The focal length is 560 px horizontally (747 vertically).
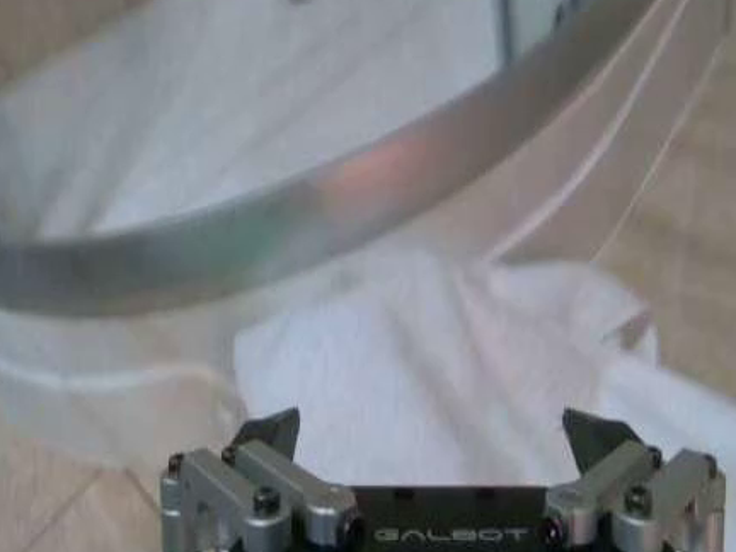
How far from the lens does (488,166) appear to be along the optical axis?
489mm

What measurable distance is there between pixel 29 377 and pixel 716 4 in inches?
35.05

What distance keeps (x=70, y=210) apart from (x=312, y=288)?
1.516 feet

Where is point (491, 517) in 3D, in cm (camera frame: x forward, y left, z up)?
(13.2, -3.0, -4.3)

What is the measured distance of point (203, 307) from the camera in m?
0.469

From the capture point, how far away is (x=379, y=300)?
46.0 centimetres

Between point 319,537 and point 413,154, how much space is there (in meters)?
0.359

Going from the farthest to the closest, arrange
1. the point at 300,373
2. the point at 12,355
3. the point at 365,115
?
the point at 365,115, the point at 12,355, the point at 300,373

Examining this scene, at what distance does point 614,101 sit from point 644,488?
49.9 centimetres

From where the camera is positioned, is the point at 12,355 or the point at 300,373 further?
the point at 12,355

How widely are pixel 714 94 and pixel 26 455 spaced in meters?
0.908

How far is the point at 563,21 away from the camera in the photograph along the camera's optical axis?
1.641ft

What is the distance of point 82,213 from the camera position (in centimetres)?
75.0

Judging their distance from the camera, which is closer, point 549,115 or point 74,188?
point 549,115

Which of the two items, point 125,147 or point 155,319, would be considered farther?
point 125,147

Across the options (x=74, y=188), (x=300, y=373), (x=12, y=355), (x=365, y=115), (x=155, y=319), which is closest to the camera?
(x=300, y=373)

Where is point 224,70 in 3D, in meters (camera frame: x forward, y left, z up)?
(0.902, 0.233, 0.251)

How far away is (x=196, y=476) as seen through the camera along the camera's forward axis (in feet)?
0.480

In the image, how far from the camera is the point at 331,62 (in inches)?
32.44

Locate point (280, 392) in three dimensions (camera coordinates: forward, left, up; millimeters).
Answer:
(431, 66, -66)

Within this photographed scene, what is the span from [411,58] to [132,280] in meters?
0.453

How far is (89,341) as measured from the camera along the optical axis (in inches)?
19.94

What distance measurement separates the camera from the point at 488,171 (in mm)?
490
